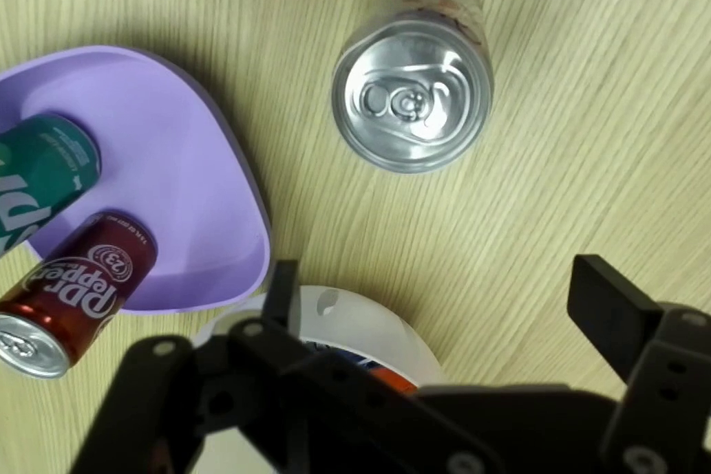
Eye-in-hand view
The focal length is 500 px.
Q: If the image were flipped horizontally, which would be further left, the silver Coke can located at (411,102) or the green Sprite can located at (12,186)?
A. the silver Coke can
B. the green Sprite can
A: A
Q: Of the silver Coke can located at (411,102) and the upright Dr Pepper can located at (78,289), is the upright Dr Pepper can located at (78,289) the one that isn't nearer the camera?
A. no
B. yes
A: B
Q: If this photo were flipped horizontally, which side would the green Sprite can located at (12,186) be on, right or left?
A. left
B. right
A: B
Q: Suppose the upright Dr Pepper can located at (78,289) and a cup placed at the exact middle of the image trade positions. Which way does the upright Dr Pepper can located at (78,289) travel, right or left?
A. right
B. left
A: A
